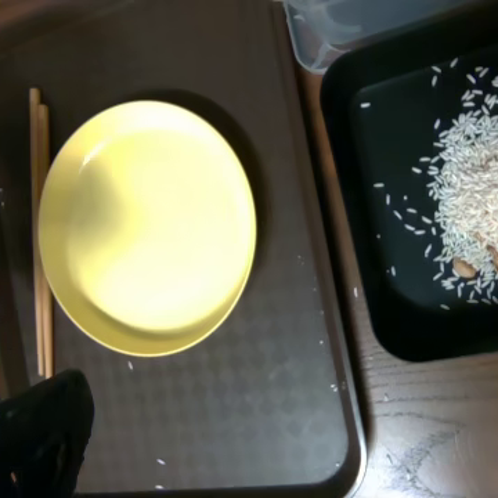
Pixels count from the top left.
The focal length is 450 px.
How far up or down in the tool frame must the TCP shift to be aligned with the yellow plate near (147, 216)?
5.1 centimeters down
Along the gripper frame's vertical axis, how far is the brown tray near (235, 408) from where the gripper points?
17.6 centimeters down
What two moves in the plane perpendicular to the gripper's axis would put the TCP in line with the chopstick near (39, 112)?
22.2 centimeters to the left / 2.0 centimeters up
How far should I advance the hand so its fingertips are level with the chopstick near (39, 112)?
around 30.5 centimeters
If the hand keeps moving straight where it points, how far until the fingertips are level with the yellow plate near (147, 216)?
around 25.3 centimeters
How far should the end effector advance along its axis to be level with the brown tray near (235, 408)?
around 18.1 centimeters
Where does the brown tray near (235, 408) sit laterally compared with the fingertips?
5.4 centimeters to the left
